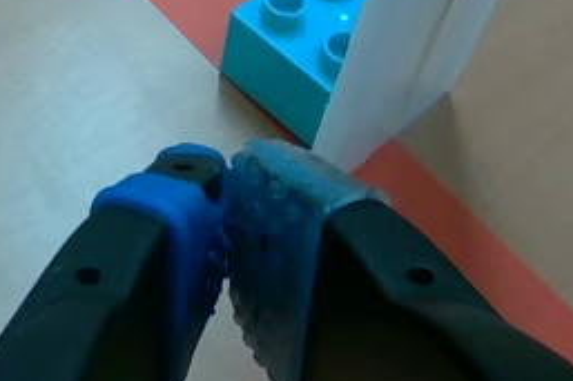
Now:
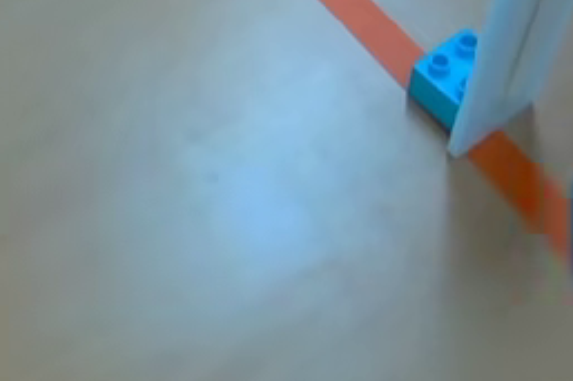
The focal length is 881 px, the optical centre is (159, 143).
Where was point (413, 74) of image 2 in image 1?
[232, 28]
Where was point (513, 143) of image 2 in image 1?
[421, 163]
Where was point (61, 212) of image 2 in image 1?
out of view
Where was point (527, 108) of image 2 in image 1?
[441, 101]
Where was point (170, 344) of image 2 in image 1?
out of view
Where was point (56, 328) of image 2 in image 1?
out of view
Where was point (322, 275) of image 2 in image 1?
out of view
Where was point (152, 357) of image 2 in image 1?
out of view
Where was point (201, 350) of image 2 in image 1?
out of view
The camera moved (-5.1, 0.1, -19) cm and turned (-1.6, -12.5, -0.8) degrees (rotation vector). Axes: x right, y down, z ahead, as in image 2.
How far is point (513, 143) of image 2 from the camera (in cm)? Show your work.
In image 1: (421, 163)
Lens distortion: small
Corrected for the turn = (421, 163) rotated by (1.6, 12.5, 0.8) degrees = (648, 144)
Disparity in x = 648 - 513 = 135 px
Pixels from centre = 648 - 159 = 489 px
Depth = (focal length * move right - pixels from centre * move ahead) / disparity = (881 * (-5.1) - 489 * (-19)) / 135 = (-4493.1 - (-9291)) / 135 = 4797.9 / 135 = 35.5 cm
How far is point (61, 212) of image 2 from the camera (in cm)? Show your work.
In image 1: out of view, so can't triangulate
Estimated depth: about 36.5 cm
